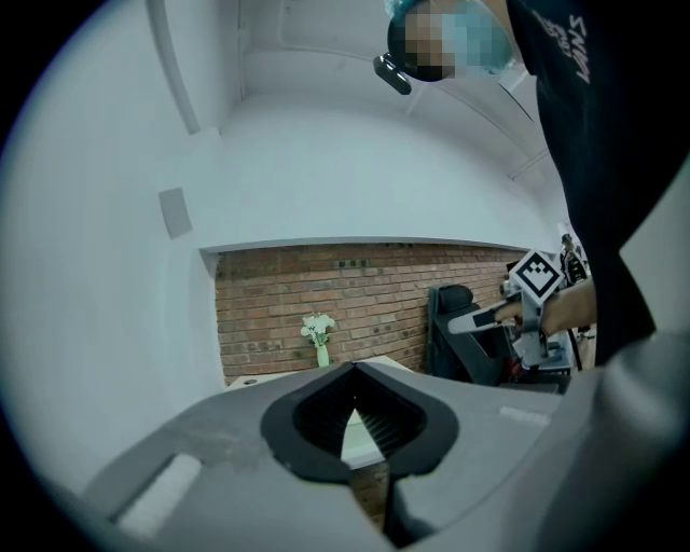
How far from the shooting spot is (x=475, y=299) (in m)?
1.14

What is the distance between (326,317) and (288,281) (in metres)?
0.28

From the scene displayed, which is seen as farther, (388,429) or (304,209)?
(304,209)

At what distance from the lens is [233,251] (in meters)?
0.80

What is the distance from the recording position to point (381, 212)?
0.88 meters

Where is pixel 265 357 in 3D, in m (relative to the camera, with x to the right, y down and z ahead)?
(-0.428, 0.395, 0.741)

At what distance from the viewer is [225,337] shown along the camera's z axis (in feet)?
2.33

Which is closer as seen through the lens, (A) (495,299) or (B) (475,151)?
(A) (495,299)

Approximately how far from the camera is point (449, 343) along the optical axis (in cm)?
69.6

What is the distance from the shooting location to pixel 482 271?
122.1 cm

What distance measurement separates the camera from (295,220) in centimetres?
76.3

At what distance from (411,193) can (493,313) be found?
102.1cm

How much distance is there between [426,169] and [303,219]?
1052mm

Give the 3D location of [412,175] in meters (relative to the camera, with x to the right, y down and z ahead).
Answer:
(0.457, -0.764, 1.008)

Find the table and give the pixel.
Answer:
(358, 435)

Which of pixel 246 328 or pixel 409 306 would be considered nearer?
pixel 246 328

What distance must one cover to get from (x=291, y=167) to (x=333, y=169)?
0.816ft

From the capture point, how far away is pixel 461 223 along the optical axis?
105.5cm
